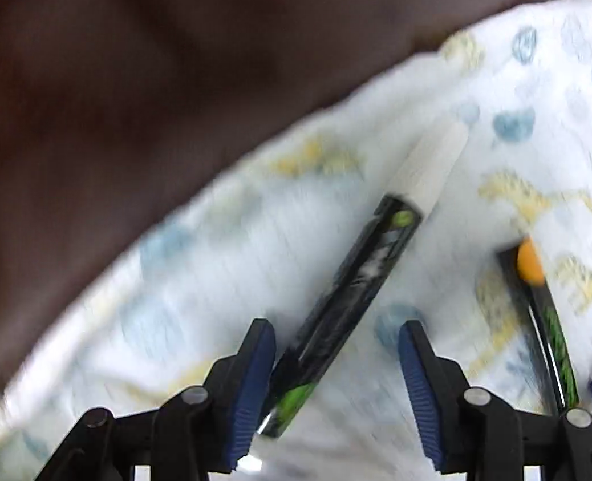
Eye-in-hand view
Prompt: depth from camera for the spot at x=418, y=222
[A] 0.472 m
[B] 0.105 m
[C] 0.223 m
[D] 0.050 m
Response: B

Prompt: Need to know if the spot at x=118, y=59 is further from the camera than the spot at x=272, y=362.
[A] Yes
[B] No
Response: B

Prompt: The spot at x=530, y=314 — depth?
[A] 0.405 m
[B] 0.102 m
[C] 0.203 m
[D] 0.807 m
Response: B

Prompt: Tell me the distance from the viewpoint to the spot at x=509, y=263.
[A] 0.114 m
[B] 0.181 m
Response: A

Prompt: Checking: how far is the spot at x=220, y=209 from my camera right now?
[A] 0.253 m
[B] 1.047 m
[C] 0.515 m
[D] 0.125 m
Response: D

Prompt: How far into the scene is the spot at x=172, y=279, counting from the camera?
[A] 0.123 m
[B] 0.233 m
Response: A

